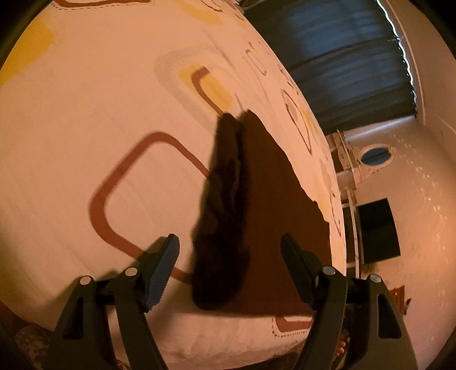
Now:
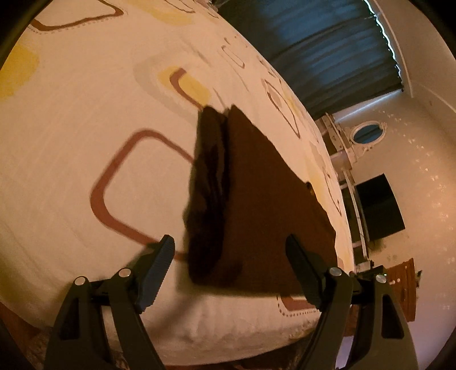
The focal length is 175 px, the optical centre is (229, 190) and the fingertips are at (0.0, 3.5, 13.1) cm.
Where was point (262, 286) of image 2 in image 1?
[260, 309]
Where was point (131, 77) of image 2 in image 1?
[151, 71]
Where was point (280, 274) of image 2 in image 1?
[278, 298]
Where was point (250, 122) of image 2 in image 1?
[267, 133]
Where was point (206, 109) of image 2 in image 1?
[226, 116]
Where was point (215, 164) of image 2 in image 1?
[230, 180]
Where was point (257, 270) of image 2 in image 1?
[258, 294]
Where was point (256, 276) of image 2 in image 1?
[256, 300]
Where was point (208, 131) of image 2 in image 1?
[226, 141]
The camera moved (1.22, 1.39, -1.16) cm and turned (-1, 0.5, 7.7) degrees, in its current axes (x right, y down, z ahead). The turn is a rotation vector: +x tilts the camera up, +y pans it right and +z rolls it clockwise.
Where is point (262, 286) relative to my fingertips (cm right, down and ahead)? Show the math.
Match in image 1: (260, 309)
Lens distortion: too large to triangulate
Depth ≈ 17.0 cm
Right of the camera ≈ 3.7 cm
Down from the camera ≈ 10.6 cm
Offset = (right, down, depth) - fingertips = (3.7, 10.6, 17.0) - (0.0, 3.5, 13.1) = (3.7, 7.1, 3.9) cm
Between the fingers? no
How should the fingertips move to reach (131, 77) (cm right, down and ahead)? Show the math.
Match in image 1: (151, 71)
Lens distortion: too large to triangulate
Depth ≈ 14.3 cm
Right of the camera ≈ -11.1 cm
Down from the camera ≈ -12.8 cm
Offset = (right, down, depth) - fingertips = (-11.1, -12.8, 14.3) - (0.0, 3.5, 13.1) = (-11.1, -16.3, 1.2) cm
Between the fingers? no
